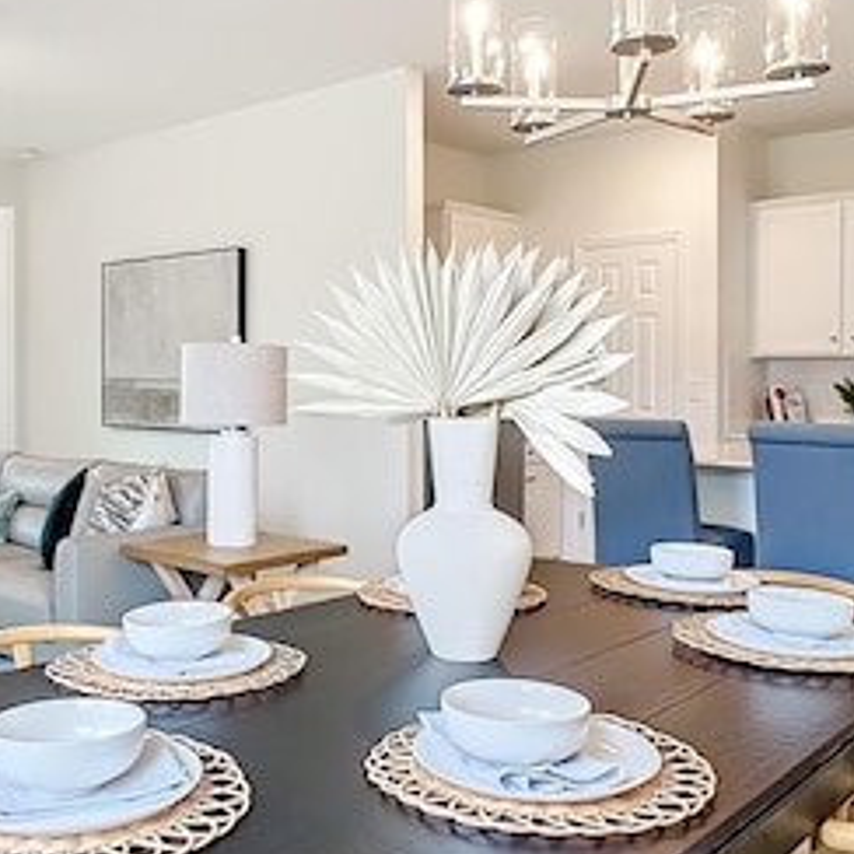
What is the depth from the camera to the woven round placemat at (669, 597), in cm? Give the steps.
Opposite edges: (590, 585), (746, 591)
Real size across the view ≈ 31.5 cm
Size in pixels = √((746 − 590)² + (591 − 585)²) = 156 px
Focal length ≈ 1050 px
Depth = focal length × real size ÷ size in pixels = 1050 × 31.5 ÷ 156 = 212.0 cm
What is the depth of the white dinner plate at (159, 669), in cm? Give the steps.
Opposite edges: (90, 657), (270, 657)
Real size across the view ≈ 27.4 cm
Size in pixels = 270 − 90 = 180 px
Depth = focal length × real size ÷ size in pixels = 1050 × 27.4 ÷ 180 = 159.8 cm
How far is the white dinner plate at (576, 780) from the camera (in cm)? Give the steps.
Opposite edges: (414, 756), (664, 761)
Real size across the view ≈ 28.0 cm
Size in pixels = √((664 − 414)² + (761 − 756)²) = 250 px
Depth = focal length × real size ÷ size in pixels = 1050 × 28.0 ÷ 250 = 117.6 cm
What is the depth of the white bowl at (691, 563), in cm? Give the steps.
Opposite edges: (649, 563), (734, 563)
Real size across the view ≈ 18.3 cm
Size in pixels = 734 − 649 = 85 px
Depth = focal length × real size ÷ size in pixels = 1050 × 18.3 ÷ 85 = 226.1 cm
